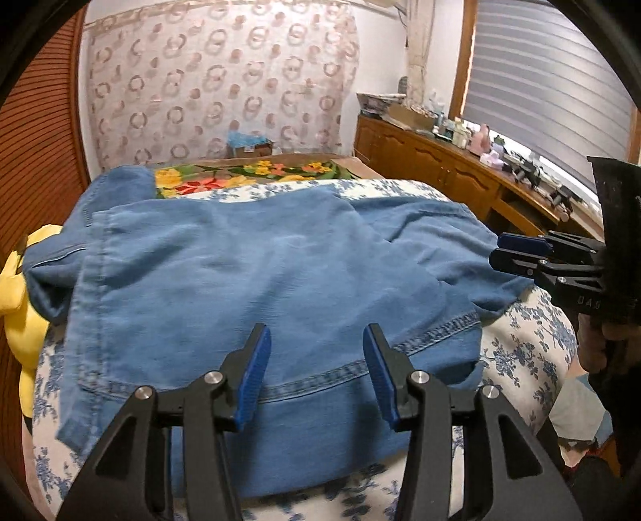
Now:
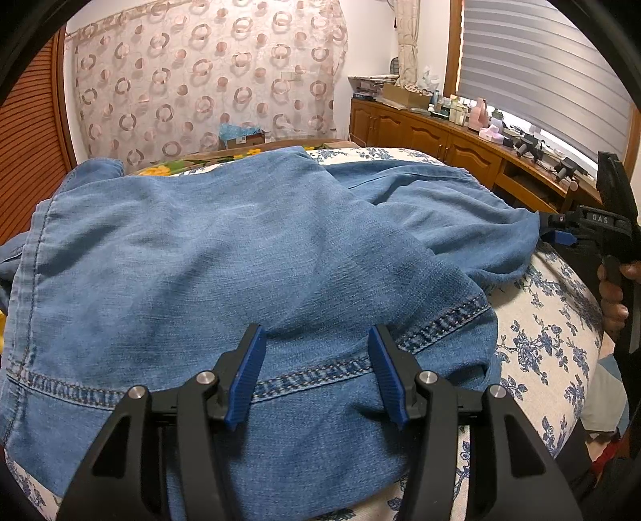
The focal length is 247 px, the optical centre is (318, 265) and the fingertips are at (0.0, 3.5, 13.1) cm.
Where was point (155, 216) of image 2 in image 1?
[220, 242]
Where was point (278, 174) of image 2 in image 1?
[319, 212]
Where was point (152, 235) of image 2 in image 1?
[221, 260]
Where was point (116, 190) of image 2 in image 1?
[176, 211]
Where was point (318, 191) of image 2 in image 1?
[352, 231]
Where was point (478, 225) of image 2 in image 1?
[472, 261]
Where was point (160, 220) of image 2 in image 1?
[225, 246]
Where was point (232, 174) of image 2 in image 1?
[278, 206]
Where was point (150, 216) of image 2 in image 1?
[215, 242]
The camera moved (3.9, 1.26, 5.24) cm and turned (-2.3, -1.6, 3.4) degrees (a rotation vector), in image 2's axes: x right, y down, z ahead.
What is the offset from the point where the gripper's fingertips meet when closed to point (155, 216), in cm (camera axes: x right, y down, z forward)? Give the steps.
Same point in image 1: (220, 242)
Lens distortion: too large to triangulate
Estimated depth ≈ 15.0 cm
Right of the camera ≈ -12.1 cm
Down from the camera ≈ -3.6 cm
From the fingertips = (right, down, depth) - fingertips = (-12.1, -3.6, 15.0) - (0.0, 3.5, 13.1) = (-12.1, -7.1, 1.9) cm
If I closed now, would that point be between the fingertips? no
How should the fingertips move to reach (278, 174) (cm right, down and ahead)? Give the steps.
Same point in image 1: (319, 212)
Lens distortion: small
Without the rotation = (319, 212) rotated by (2.3, 1.6, -3.4) degrees = (322, 201)
Shift in x = 322 - 278 = 44 px
Pixels from centre = 322 - 318 = 4 px
Depth = (focal length × move right - pixels from centre × move ahead) / shift = (247 × 3.9 - 4 × 5.24) / 44 = (963.3 - 20.96) / 44 = 942.34 / 44 = 21.4 cm
Right of the camera ≈ -3.7 cm
Down from the camera ≈ -8.4 cm
From the fingertips = (right, down, depth) - fingertips = (-3.7, -8.4, 21.4) - (0.0, 3.5, 13.1) = (-3.7, -11.9, 8.3) cm
If I closed now, would that point be between the fingertips? no
